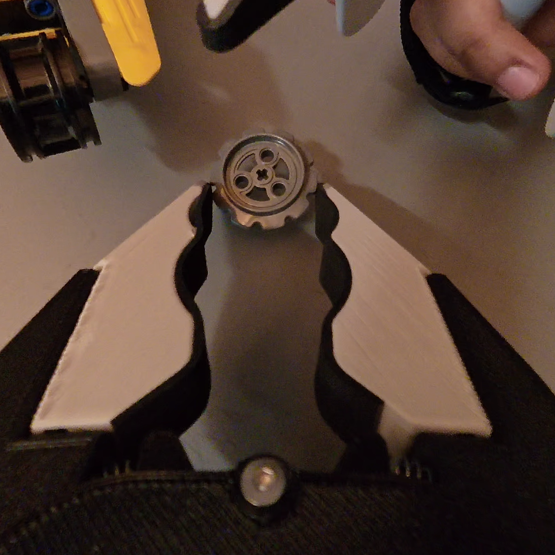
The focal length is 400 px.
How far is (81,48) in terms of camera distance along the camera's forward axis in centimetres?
9.2

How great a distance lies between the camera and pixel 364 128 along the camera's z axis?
0.617 feet

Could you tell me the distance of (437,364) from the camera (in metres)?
0.07

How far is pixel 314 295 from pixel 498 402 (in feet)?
0.33

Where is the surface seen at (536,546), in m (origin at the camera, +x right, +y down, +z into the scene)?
(0.032, 0.033, 0.055)

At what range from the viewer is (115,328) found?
0.264 ft

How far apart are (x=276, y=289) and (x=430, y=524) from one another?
115 mm

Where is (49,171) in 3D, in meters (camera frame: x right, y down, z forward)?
(-0.092, -0.044, 0.154)

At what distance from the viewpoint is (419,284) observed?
92mm

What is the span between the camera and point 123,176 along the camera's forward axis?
160 millimetres

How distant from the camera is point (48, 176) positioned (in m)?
0.15

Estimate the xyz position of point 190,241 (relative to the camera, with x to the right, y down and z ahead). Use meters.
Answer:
(-0.023, -0.011, 0.103)

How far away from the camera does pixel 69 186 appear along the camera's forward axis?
6.08 inches

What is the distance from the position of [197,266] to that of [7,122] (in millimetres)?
56

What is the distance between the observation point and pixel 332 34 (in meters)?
0.20
